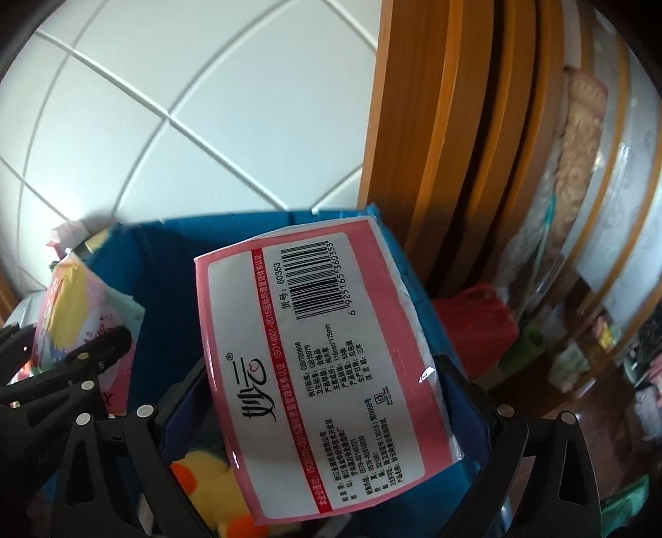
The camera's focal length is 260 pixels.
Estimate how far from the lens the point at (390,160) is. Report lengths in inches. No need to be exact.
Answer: 18
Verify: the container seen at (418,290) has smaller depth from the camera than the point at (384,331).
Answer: no
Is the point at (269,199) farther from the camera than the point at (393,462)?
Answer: yes
